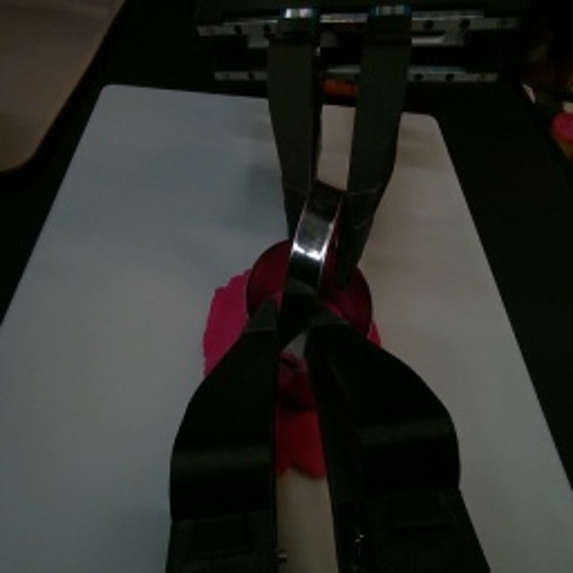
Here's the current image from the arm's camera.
viewer distance to pixel x=399, y=538: 6.6 cm
measured depth of pixel x=289, y=130: 15.2 cm
estimated depth of pixel x=173, y=298: 16.1 cm
pixel x=66, y=504 camera range: 12.0 cm
pixel x=486, y=193 range from camera: 21.4 cm
farther from viewpoint pixel x=305, y=135 vs pixel x=348, y=520: pixel x=305, y=135
